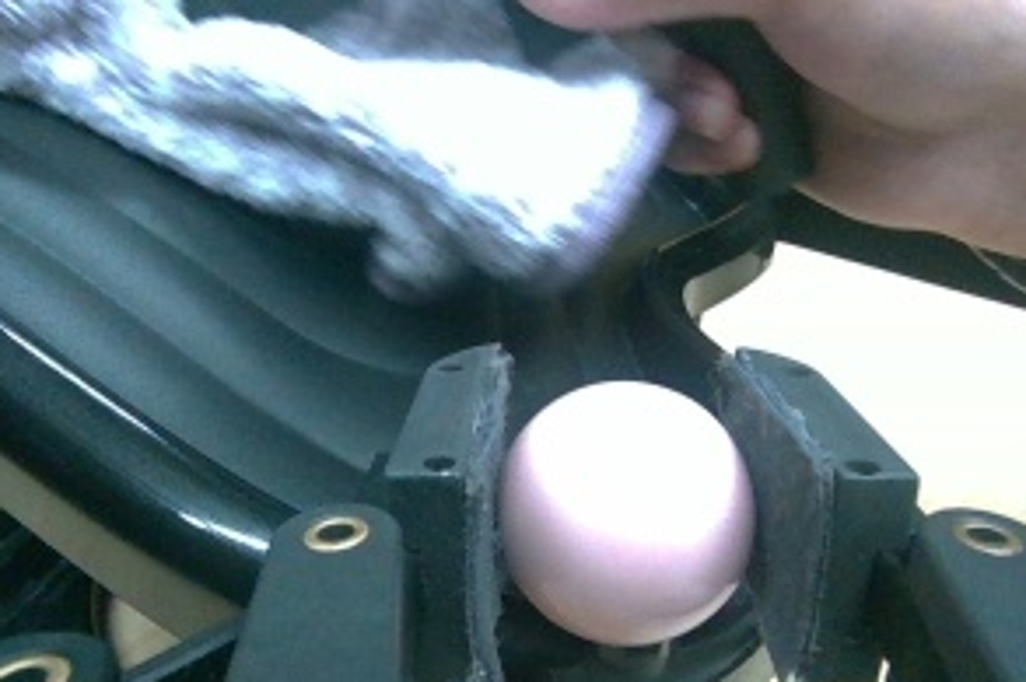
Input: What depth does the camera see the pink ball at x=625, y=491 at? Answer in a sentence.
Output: It's about 8.6cm away.
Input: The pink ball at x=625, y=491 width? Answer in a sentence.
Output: My estimate is 3.0cm.
